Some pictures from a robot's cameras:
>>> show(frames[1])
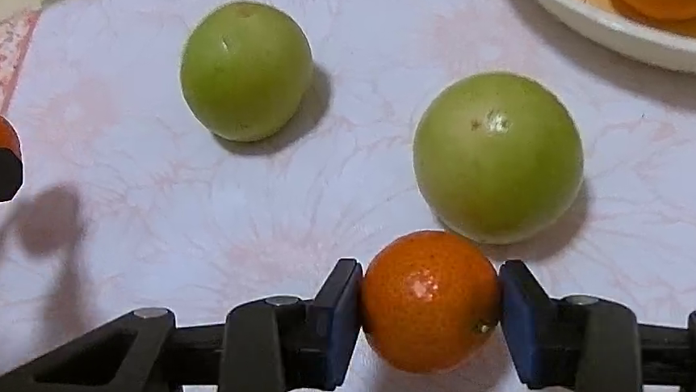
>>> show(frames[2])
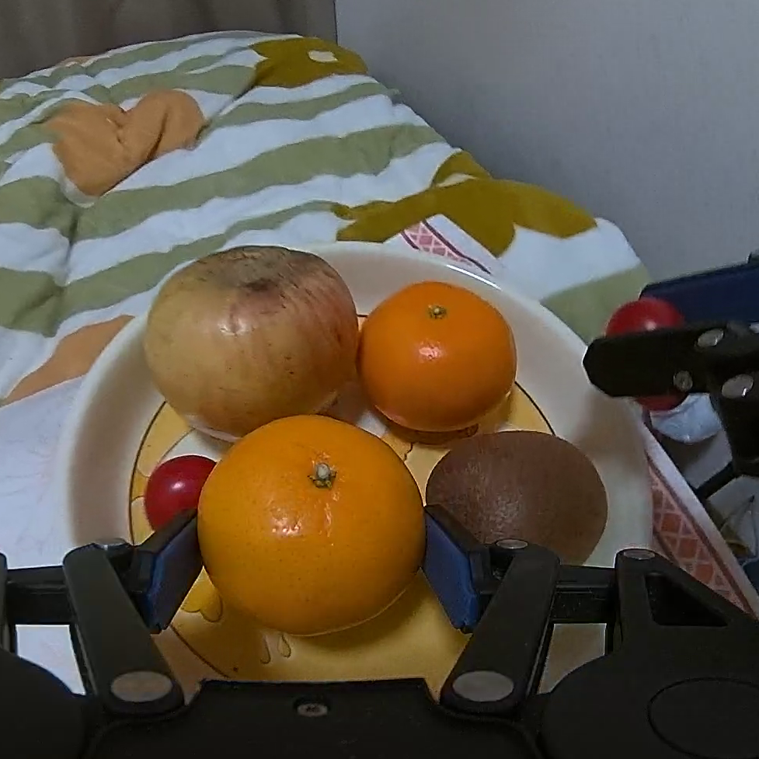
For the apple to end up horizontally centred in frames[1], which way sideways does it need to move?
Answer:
Left.
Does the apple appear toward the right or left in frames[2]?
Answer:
Left.
